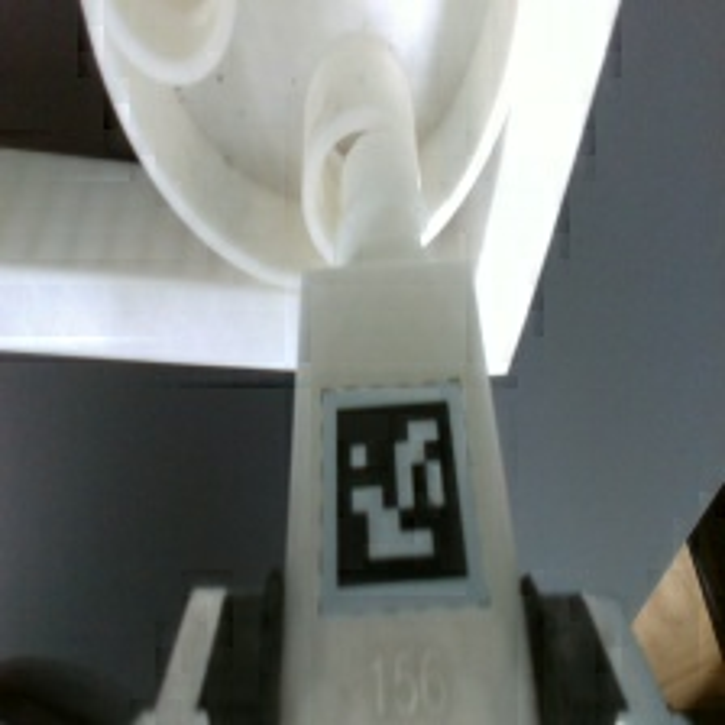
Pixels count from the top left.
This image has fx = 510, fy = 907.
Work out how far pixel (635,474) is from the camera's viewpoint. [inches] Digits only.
10.4
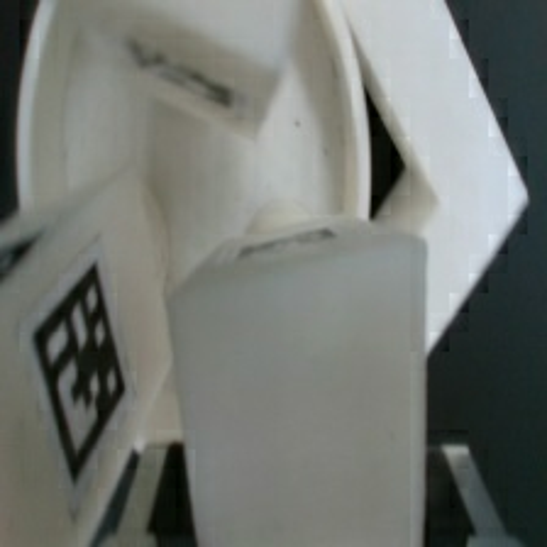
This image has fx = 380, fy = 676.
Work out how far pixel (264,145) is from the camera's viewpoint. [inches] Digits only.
5.4
